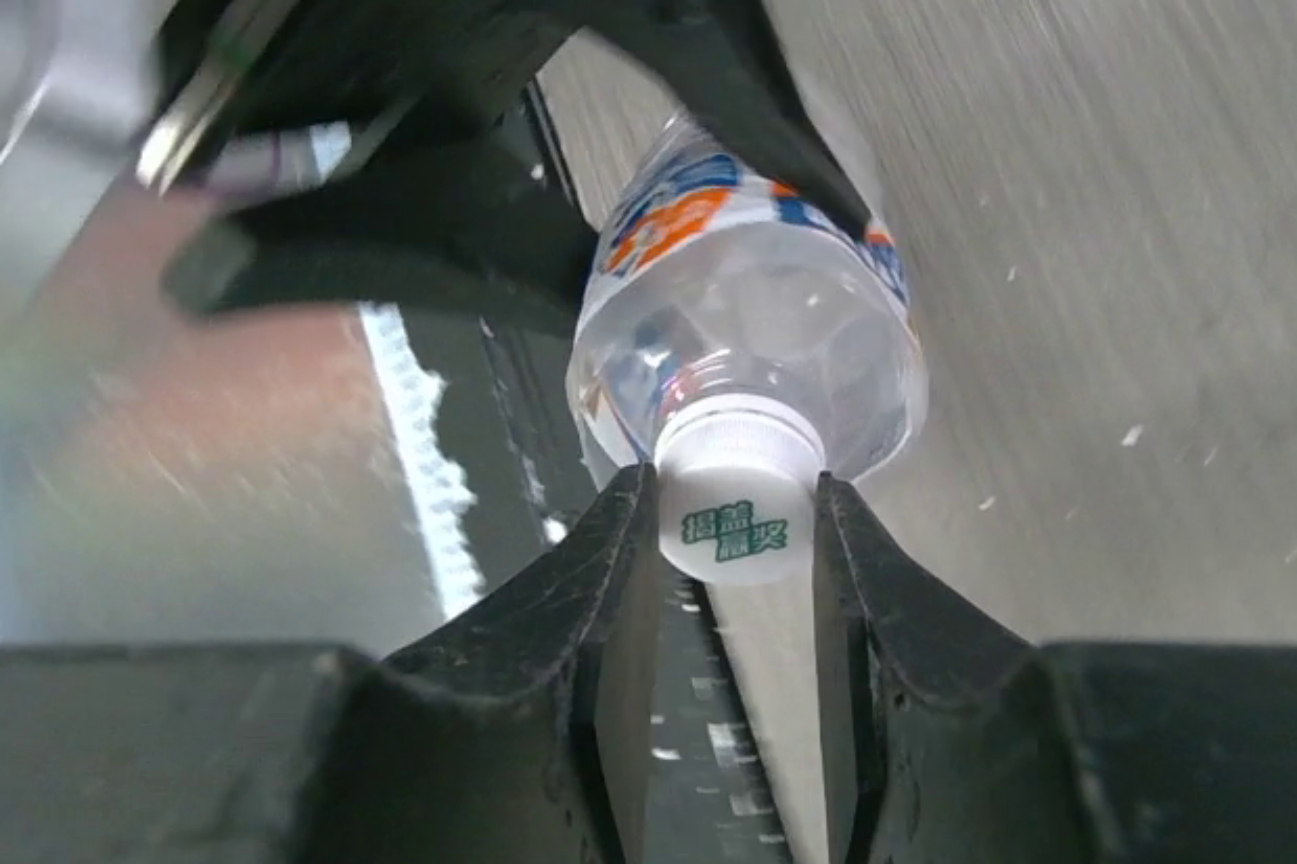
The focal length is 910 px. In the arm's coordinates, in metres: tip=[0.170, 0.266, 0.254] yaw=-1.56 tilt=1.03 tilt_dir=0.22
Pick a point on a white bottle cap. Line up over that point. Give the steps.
White bottle cap: pixel (737, 448)
Going straight down, the gripper lands at: (739, 490)
Offset right in the image ≈ 0.001 m
Offset up in the image ≈ 0.007 m
Image right, in the arm's axes = (cos(yaw), sin(yaw)) = (cos(-1.56), sin(-1.56)) = (0.011, -1.000)
Image up, in the arm's axes = (-sin(yaw), cos(yaw)) = (1.000, 0.011)
Move = offset right × image right + offset up × image up = 0.001 × (0.011, -1.000) + 0.007 × (1.000, 0.011) = (0.007, -0.001) m
New position = tip + move = (0.170, 0.266) + (0.007, -0.001) = (0.177, 0.265) m
Distance to move = √(0.007² + (-0.001)²) = 0.007 m
Lined up already (within 0.02 m)? 0.007 < 0.02, so yes
